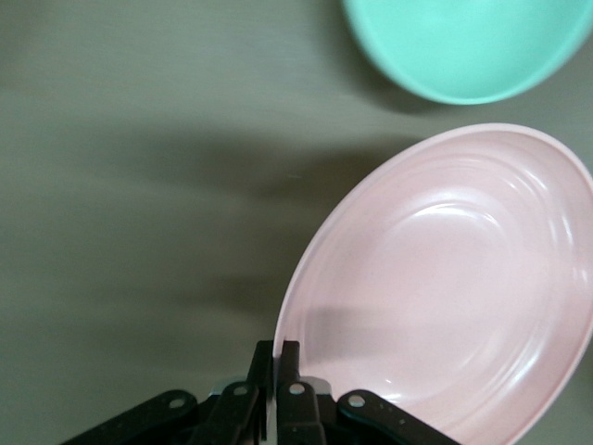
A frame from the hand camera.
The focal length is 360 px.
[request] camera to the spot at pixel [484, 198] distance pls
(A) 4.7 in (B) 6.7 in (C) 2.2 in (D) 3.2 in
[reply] (B)
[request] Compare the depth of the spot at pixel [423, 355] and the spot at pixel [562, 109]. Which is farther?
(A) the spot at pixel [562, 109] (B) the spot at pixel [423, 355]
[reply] (A)
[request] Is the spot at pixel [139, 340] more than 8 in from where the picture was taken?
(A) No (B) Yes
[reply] (B)
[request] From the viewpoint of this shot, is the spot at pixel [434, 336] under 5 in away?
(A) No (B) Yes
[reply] (A)
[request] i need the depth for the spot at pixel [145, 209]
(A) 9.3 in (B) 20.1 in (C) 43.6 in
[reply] (A)
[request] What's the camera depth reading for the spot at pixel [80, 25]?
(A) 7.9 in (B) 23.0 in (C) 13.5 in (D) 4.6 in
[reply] (A)
